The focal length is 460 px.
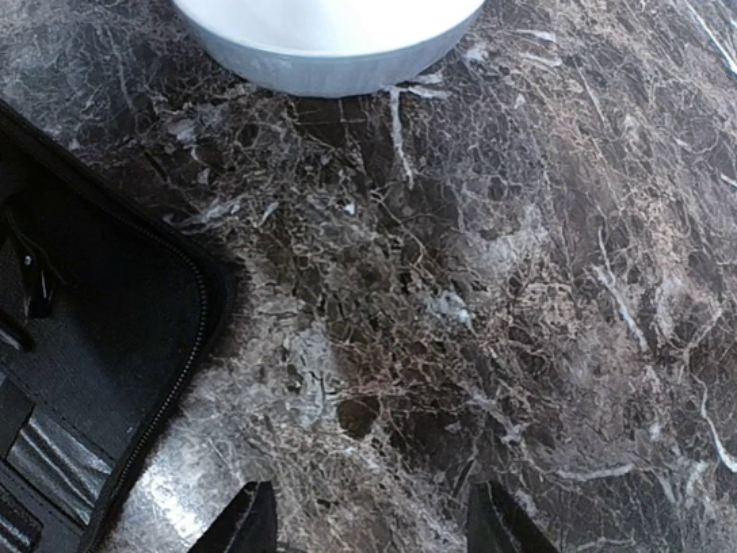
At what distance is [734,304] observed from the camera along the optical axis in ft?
0.651

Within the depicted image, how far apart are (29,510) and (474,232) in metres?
0.218

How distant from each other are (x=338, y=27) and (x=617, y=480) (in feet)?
0.692

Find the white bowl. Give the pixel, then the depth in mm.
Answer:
(329,11), 120 mm

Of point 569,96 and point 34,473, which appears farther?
point 569,96

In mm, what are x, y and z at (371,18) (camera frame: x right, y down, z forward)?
(1, -75, 121)

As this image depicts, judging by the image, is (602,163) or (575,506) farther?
(602,163)

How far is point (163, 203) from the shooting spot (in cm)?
17.1

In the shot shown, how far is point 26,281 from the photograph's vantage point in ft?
0.487

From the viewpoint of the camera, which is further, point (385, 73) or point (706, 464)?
point (706, 464)

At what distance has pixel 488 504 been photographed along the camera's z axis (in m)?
0.085

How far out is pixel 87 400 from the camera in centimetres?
14.6

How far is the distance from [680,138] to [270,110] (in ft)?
0.707

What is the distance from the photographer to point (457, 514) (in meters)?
0.166

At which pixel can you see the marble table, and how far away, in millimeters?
(560, 282), 186 millimeters

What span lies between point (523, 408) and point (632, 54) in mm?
203

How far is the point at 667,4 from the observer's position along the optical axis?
22.9 cm

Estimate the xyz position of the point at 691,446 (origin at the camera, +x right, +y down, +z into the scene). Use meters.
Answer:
(0.161, 0.086, 0.183)

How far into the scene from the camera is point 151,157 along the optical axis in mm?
173
